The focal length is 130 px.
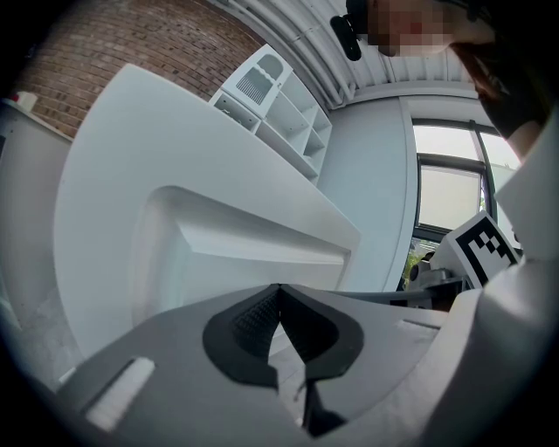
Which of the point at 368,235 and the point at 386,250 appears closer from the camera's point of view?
the point at 386,250

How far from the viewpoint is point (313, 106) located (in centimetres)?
102.5

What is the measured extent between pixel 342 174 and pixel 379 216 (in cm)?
61.4

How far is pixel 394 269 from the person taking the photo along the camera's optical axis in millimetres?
821

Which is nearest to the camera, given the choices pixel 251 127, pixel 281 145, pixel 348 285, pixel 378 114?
pixel 251 127

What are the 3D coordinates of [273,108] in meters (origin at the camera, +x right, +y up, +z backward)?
(-0.050, 0.910, -0.885)

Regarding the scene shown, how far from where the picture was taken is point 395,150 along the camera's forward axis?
101.0 centimetres

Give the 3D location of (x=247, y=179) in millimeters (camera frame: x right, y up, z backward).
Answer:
(-24, 30, -94)

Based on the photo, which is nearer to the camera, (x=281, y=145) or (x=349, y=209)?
(x=281, y=145)

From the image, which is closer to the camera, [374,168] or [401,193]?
[401,193]

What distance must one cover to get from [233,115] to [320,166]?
85.0 cm

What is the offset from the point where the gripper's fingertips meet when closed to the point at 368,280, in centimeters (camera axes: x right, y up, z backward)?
(73.2, -45.7, -81.9)

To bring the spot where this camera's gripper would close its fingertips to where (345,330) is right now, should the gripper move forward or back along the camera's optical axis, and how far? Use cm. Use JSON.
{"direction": "back", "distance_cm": 6.2}

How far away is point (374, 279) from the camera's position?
35.44 inches

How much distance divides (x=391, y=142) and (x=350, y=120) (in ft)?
2.329

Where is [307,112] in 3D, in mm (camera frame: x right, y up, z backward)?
(263, 1052, -1058)

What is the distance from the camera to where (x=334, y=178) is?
1.410 meters

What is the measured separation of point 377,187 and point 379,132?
2.463 ft

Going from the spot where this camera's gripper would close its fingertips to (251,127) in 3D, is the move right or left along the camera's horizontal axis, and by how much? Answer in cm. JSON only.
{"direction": "left", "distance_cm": 17.9}

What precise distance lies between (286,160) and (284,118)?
0.377 m

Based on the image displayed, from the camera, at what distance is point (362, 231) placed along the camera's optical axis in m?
1.083

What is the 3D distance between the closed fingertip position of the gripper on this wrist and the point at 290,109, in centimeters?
119.1

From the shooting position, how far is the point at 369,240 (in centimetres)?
102.6

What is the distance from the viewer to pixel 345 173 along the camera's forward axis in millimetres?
1332

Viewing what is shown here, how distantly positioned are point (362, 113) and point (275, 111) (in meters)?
1.381

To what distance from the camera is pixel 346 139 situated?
1.424 metres

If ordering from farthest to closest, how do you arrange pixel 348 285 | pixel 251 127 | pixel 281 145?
pixel 348 285
pixel 281 145
pixel 251 127
